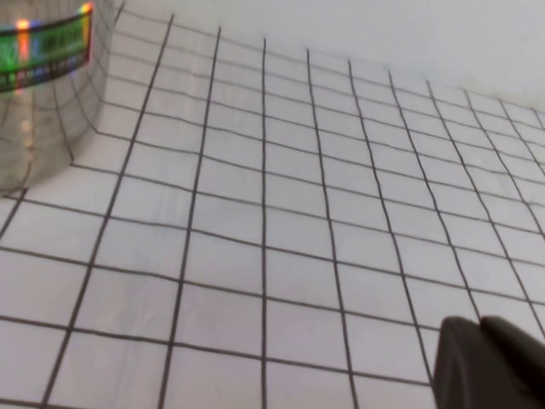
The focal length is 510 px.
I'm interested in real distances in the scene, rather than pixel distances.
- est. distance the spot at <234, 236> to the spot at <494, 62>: 41.7 cm
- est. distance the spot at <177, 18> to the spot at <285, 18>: 11.0 cm
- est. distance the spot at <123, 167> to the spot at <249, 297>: 12.5 cm
